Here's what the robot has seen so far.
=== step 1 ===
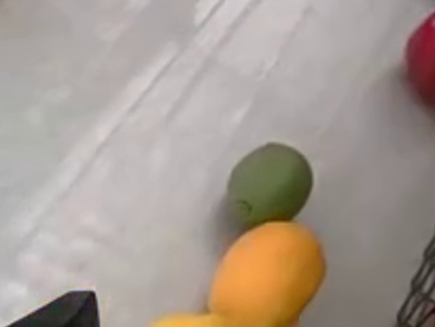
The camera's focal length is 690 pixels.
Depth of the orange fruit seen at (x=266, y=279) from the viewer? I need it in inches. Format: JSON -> {"estimate_in": 13.9}
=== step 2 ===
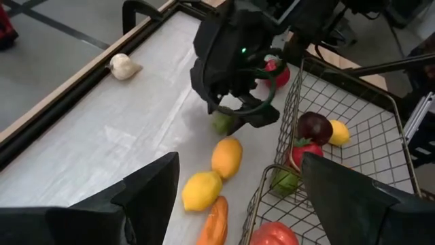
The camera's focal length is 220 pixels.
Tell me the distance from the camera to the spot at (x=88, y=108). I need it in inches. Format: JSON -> {"estimate_in": 15.5}
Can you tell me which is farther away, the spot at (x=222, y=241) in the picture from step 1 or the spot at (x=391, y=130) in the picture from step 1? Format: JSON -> {"estimate": "spot at (x=391, y=130) in the picture from step 1"}
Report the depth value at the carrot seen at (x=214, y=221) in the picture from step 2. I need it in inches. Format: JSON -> {"estimate_in": 12.6}
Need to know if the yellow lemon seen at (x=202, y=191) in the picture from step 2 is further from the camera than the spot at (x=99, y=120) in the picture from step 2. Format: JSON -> {"estimate": false}
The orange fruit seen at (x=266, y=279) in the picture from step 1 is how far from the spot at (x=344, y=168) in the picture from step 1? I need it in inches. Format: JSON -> {"estimate_in": 6.1}
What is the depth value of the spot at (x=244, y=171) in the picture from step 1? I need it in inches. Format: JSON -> {"estimate_in": 16.2}
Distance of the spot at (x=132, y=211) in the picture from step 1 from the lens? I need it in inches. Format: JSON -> {"estimate_in": 15.7}
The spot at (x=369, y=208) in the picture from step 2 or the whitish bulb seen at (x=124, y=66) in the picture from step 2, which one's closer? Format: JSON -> {"estimate": "spot at (x=369, y=208) in the picture from step 2"}
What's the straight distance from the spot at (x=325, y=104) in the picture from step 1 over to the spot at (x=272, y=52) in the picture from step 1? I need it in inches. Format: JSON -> {"estimate_in": 2.2}
